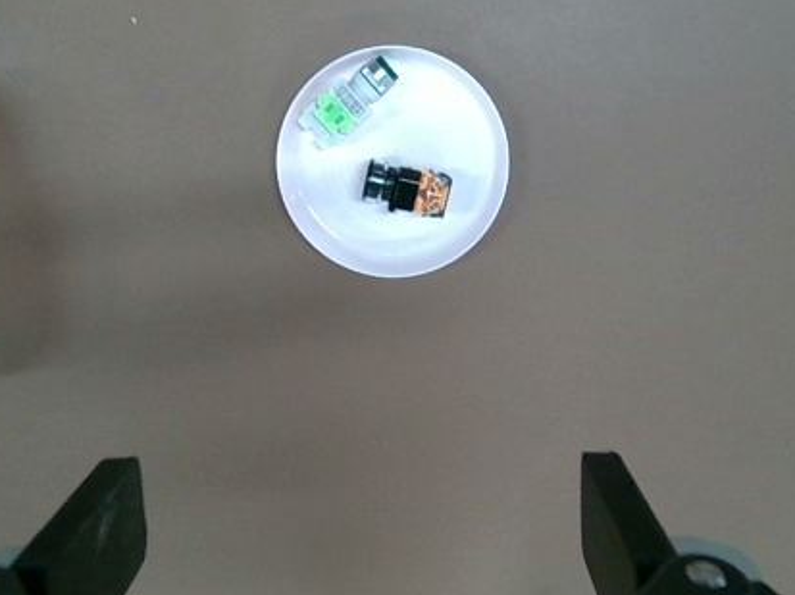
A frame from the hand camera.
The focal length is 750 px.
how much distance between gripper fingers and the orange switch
425mm
